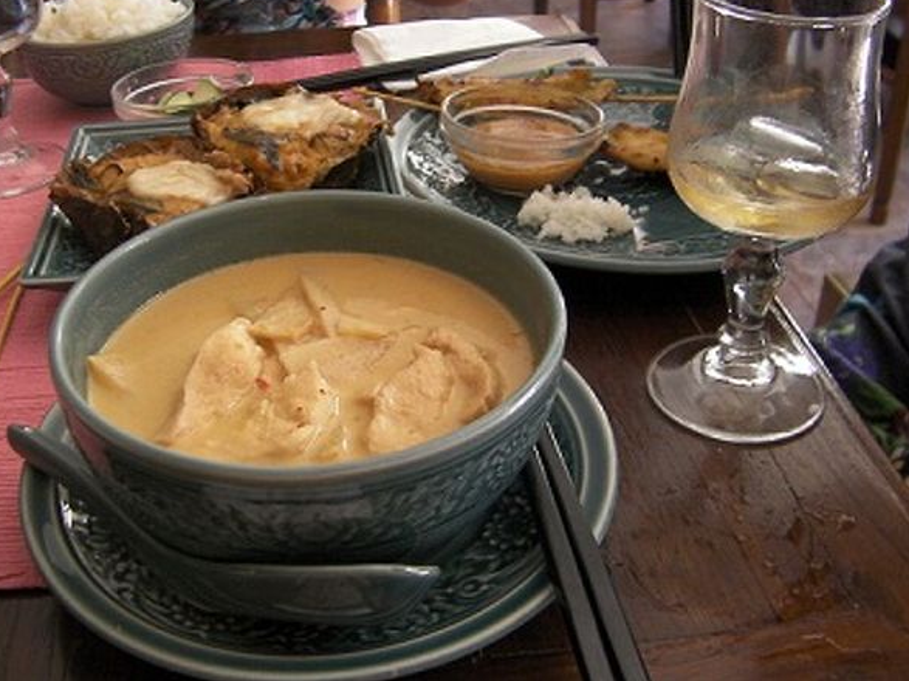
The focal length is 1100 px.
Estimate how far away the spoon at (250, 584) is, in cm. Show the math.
Edges: (7, 437), (431, 587)
Physical span parallel to the image plane ≈ 13.5 cm
Span in pixels = √((431 - 7)² + (587 - 437)²) = 450 px
Depth = focal length · physical span / span in pixels = 1100 · 13.5 / 450 = 33.0 cm
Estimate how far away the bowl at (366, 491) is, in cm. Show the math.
Edges: (49, 361), (562, 361)
Physical span parallel to the image plane ≈ 17.5 cm
Span in pixels = 562 - 49 = 513 px
Depth = focal length · physical span / span in pixels = 1100 · 17.5 / 513 = 37.5 cm
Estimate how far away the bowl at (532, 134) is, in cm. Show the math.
Edges: (439, 126), (602, 139)
Physical span parallel to the image plane ≈ 8.4 cm
Span in pixels = √((602 - 439)² + (139 - 126)²) = 164 px
Depth = focal length · physical span / span in pixels = 1100 · 8.4 / 164 = 56.3 cm
